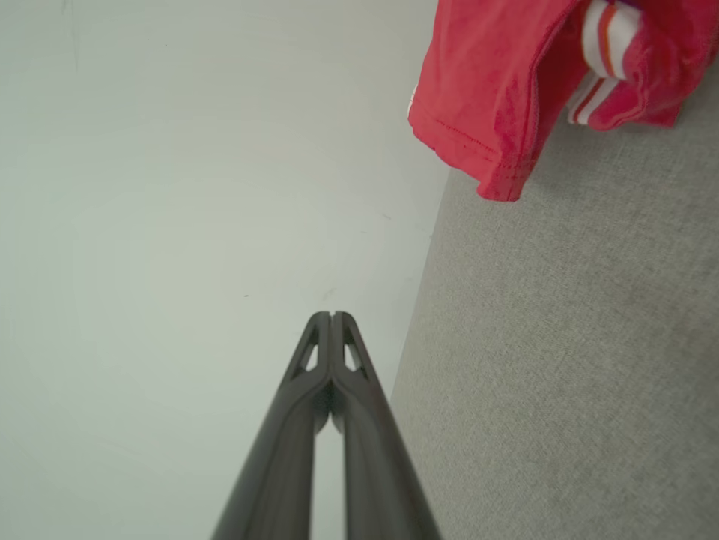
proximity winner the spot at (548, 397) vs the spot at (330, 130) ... The spot at (548, 397).
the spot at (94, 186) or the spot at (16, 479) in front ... The spot at (94, 186).
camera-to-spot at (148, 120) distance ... 47.3 centimetres.
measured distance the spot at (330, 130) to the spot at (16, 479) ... 78.2 centimetres.
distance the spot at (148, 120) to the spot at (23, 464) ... 61.5 centimetres.
